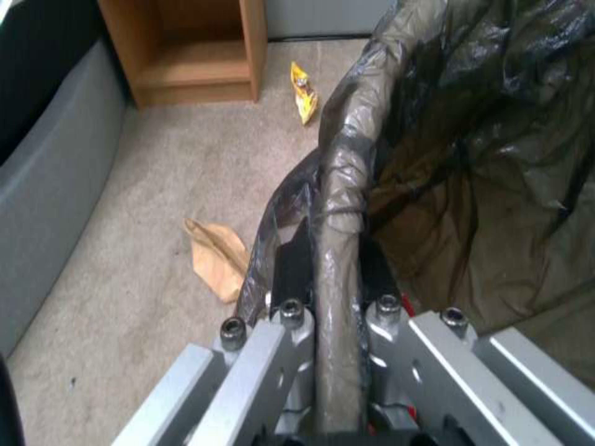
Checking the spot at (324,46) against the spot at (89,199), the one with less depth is the spot at (89,199).
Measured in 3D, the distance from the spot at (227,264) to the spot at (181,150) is 14.1 in.
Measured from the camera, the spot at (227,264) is 24.2 in away.
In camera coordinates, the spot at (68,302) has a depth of 24.2 in.
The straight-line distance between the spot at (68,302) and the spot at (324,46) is 38.0 in.
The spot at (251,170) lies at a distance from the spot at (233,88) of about 10.6 in.
